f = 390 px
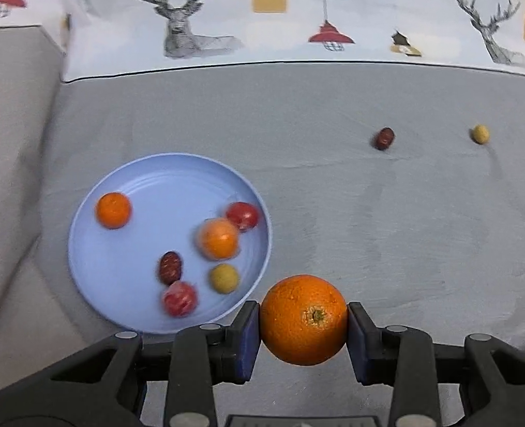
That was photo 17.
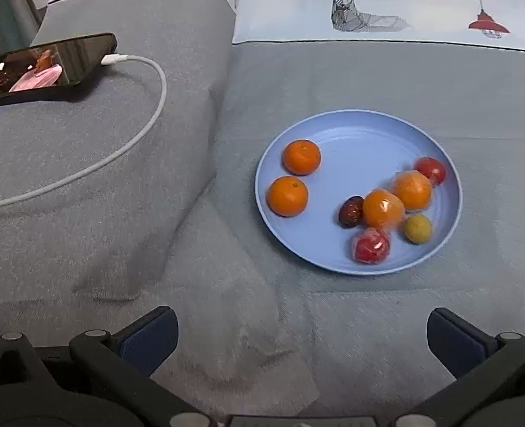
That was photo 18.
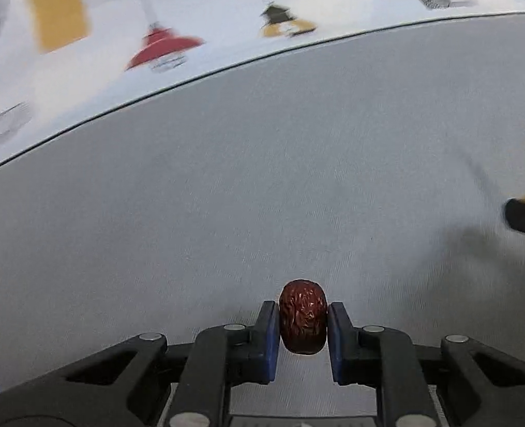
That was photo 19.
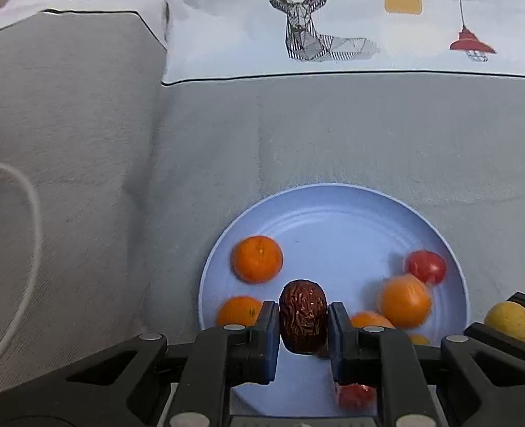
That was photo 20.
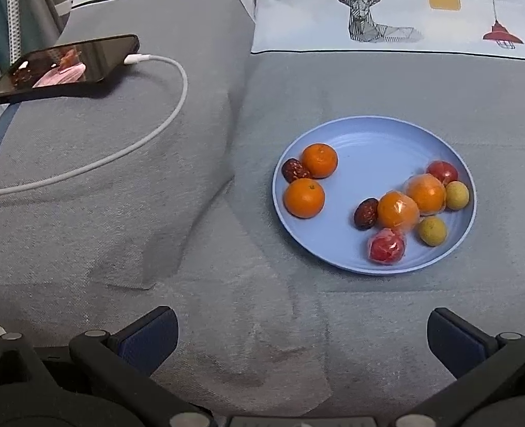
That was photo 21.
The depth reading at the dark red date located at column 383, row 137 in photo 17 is 46cm.
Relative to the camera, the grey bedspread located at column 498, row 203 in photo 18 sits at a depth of 34cm.
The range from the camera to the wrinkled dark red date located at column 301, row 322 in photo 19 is 13cm.
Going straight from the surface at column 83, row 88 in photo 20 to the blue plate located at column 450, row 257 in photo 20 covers 31cm.
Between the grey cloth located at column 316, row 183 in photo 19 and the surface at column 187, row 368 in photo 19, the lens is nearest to the surface at column 187, row 368 in photo 19.
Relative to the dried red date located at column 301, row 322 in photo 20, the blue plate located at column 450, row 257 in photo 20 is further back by 13cm.
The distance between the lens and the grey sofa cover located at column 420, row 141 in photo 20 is 37cm.
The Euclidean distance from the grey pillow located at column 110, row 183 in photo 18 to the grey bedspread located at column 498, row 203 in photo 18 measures 35cm.
